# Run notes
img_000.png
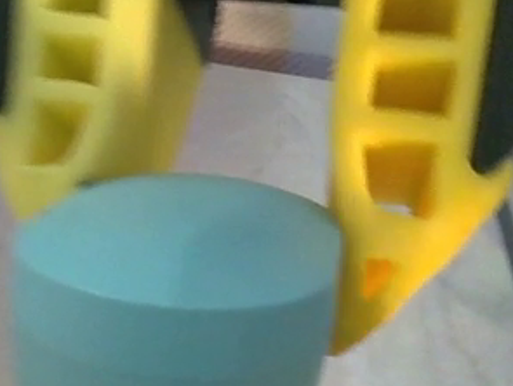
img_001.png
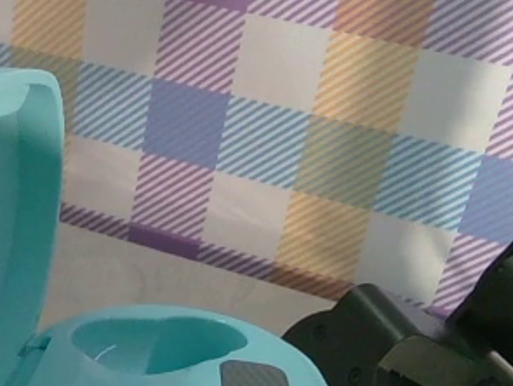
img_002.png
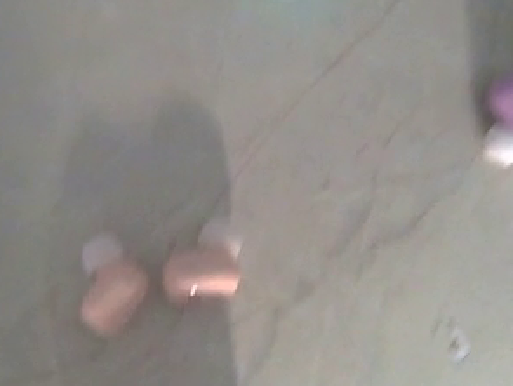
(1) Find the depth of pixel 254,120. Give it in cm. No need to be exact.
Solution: Roughly 21 cm
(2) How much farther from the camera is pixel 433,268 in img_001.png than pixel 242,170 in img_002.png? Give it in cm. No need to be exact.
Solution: 56 cm
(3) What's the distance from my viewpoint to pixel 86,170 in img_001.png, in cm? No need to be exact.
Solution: Roughly 80 cm
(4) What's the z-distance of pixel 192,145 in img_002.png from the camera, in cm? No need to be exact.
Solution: Roughly 21 cm
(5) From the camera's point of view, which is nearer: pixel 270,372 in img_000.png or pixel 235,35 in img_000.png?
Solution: Pixel 270,372 in img_000.png
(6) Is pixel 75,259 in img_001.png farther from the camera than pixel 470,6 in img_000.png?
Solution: Yes
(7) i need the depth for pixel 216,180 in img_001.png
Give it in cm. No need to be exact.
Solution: Roughly 77 cm
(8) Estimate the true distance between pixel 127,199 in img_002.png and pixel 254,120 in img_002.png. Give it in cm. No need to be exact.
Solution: Roughly 5 cm
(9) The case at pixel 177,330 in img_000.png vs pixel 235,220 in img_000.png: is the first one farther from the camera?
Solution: No
